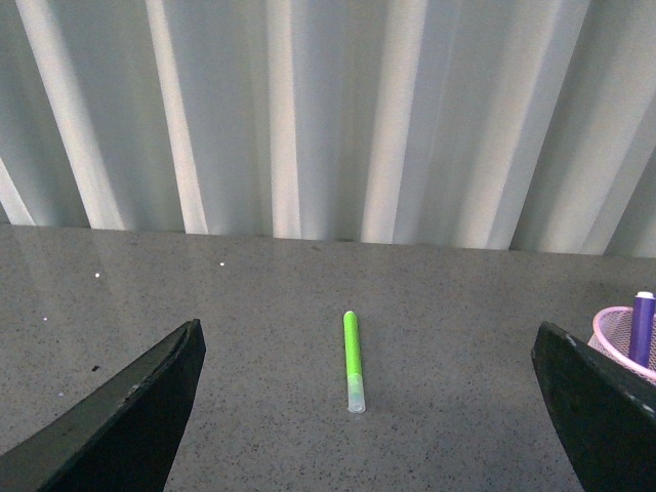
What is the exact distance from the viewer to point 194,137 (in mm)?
578

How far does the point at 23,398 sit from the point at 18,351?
0.073 m

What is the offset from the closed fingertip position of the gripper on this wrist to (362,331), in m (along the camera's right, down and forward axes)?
(0.032, 0.074, 0.387)

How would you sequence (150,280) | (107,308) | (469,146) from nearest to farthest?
(107,308) < (150,280) < (469,146)

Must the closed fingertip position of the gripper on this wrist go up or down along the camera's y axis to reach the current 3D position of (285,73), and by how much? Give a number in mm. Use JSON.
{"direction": "up", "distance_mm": 251}

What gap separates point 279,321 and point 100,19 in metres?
0.451

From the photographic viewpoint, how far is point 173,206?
0.682 m

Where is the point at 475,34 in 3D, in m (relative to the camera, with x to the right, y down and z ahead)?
(0.193, -0.285, 0.532)

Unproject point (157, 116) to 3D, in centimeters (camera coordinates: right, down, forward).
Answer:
(-25.0, -19.8, 59.5)

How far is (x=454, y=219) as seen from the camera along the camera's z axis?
0.690 metres

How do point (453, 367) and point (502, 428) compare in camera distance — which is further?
point (453, 367)

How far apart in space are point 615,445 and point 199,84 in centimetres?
58.8

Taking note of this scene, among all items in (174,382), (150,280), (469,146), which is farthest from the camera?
(469,146)

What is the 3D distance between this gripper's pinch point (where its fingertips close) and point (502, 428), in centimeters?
35.5

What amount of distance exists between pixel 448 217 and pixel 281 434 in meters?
0.465

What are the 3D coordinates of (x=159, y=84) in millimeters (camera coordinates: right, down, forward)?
(-236, -234, 567)

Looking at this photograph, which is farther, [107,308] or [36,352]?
[107,308]

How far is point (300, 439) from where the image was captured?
36.4cm

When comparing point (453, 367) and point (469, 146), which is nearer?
point (453, 367)

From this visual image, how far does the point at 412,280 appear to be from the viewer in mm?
588

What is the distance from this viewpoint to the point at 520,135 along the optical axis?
561 mm

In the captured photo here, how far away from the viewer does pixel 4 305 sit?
50.1cm

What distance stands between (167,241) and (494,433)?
0.524 meters

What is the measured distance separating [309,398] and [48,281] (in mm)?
400

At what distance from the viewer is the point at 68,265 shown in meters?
0.581

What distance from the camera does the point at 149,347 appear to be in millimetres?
452

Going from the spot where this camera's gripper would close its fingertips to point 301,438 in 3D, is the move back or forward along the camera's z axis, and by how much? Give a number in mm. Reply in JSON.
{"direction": "forward", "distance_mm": 264}
